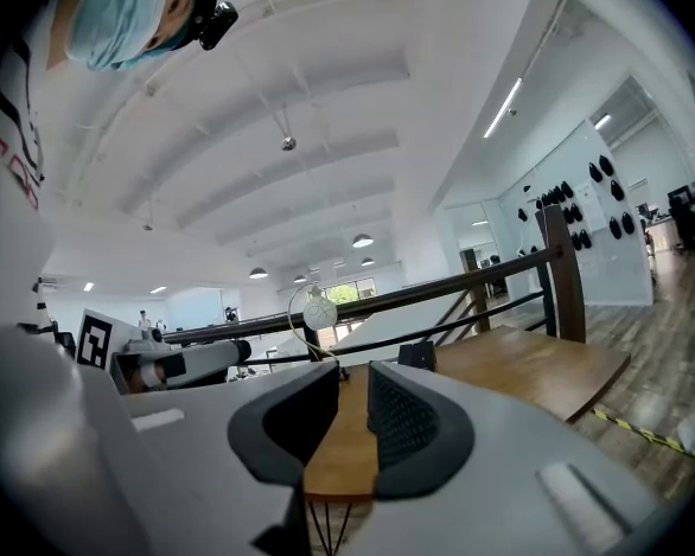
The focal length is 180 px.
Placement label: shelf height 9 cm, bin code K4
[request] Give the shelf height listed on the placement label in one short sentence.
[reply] The shelf height is 9 cm.
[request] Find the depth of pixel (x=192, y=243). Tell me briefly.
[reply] Pixel (x=192, y=243) sits about 4.57m away.
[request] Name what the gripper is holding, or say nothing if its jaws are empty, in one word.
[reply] Nothing
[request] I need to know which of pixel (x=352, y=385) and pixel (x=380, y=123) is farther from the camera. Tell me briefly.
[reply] That's pixel (x=380, y=123).
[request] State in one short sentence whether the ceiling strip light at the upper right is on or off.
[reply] The strip light is on.
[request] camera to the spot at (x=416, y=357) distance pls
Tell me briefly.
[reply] The spot at (x=416, y=357) sits about 0.55m away.
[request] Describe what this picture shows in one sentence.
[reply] A wide-angle view past two black gripper fingers shows a wooden table beside a dark railing in a bright white room with hanging lamps, and part of a person wearing a blue face mask at the upper left.
